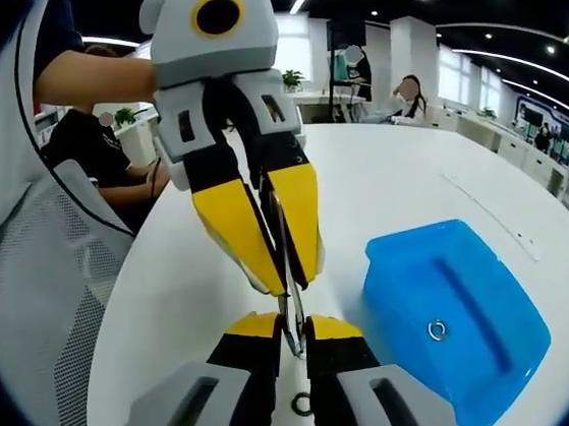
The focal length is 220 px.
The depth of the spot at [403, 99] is 1712 millimeters.
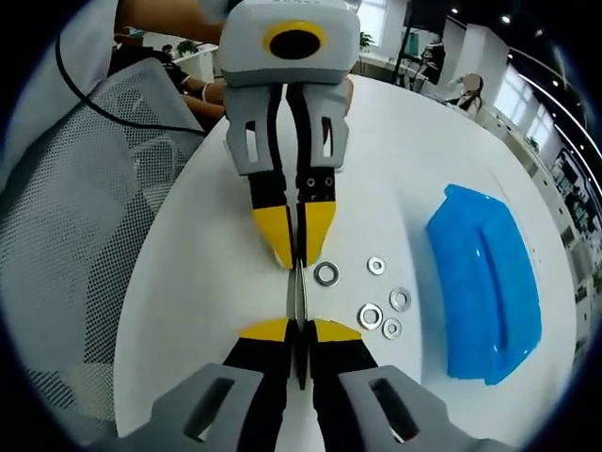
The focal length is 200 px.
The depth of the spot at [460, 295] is 113 millimeters.
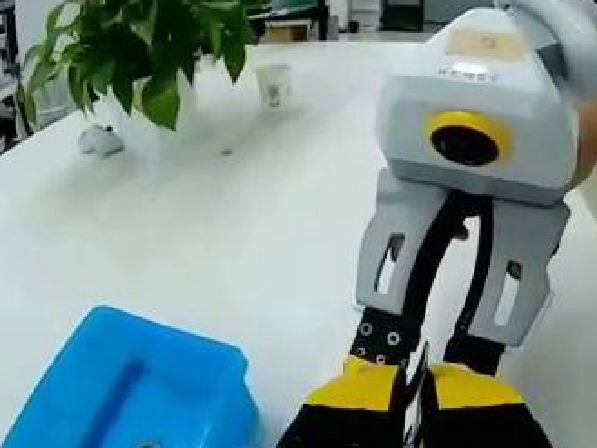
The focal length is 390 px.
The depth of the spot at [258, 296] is 305 millimeters.
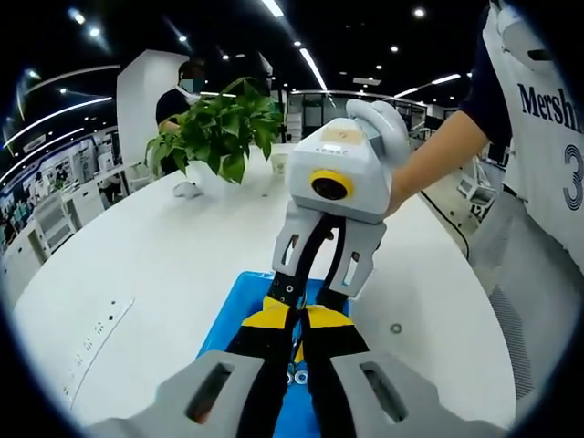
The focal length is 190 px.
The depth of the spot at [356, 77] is 4091 millimeters.
